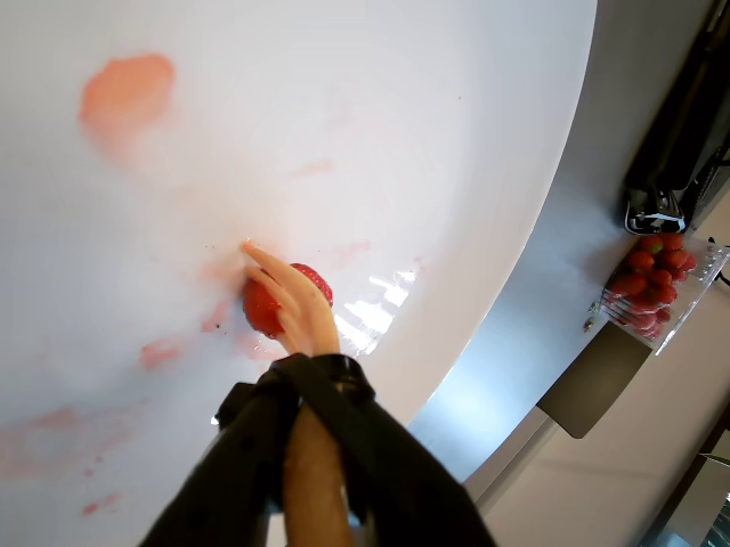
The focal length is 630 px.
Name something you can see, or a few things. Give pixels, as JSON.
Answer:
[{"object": "strawberry", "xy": [259, 310]}, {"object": "plate", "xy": [432, 138]}, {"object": "fork", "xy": [295, 305]}]

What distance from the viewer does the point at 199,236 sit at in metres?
0.15

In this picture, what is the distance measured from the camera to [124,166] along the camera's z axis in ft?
0.40

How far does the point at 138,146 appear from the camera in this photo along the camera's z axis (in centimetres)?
12.2

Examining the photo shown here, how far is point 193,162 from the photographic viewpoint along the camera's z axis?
0.450ft

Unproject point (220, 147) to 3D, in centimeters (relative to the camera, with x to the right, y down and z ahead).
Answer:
(-4.5, -2.9, 14.1)

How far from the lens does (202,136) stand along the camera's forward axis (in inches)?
5.30

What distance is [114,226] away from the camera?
12.9 centimetres

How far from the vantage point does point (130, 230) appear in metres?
0.13

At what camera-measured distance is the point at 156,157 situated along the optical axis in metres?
0.13

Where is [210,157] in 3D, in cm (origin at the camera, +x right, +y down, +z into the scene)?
(-4.7, -2.7, 14.0)
